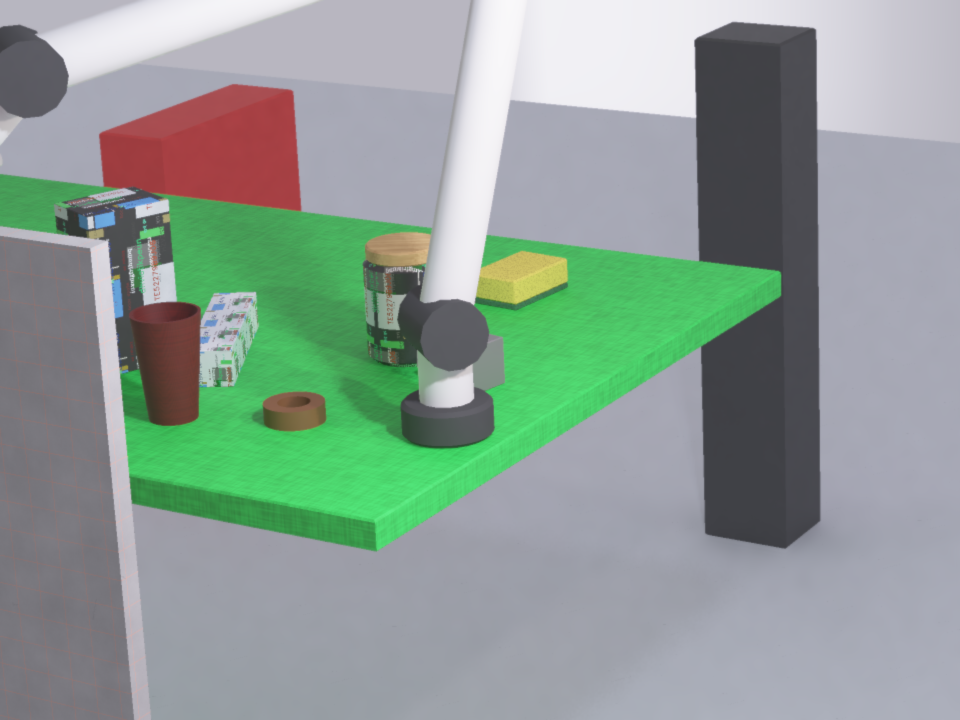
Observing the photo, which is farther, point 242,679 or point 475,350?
point 242,679

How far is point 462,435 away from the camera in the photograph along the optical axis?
2.607 meters

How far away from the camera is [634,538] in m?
4.793

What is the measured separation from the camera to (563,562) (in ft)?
15.447

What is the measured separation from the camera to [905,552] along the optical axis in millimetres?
4682

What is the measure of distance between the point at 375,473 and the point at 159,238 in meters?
0.431

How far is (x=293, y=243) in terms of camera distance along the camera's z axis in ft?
10.774

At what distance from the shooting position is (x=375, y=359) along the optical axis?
112.16 inches

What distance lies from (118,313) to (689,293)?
2.019 ft

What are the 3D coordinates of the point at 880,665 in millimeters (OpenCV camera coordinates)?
(602, 459, 4273)

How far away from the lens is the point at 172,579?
4716mm

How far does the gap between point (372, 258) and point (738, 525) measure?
80.41 inches

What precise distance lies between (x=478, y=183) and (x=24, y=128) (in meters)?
5.410

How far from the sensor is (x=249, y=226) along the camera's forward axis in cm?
336.1

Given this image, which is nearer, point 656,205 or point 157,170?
point 157,170

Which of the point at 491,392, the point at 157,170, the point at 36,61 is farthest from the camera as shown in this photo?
the point at 157,170

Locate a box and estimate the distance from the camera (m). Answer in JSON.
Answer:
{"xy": [226, 337], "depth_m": 2.833}

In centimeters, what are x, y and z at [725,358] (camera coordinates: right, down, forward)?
(40.3, -0.2, 466.7)
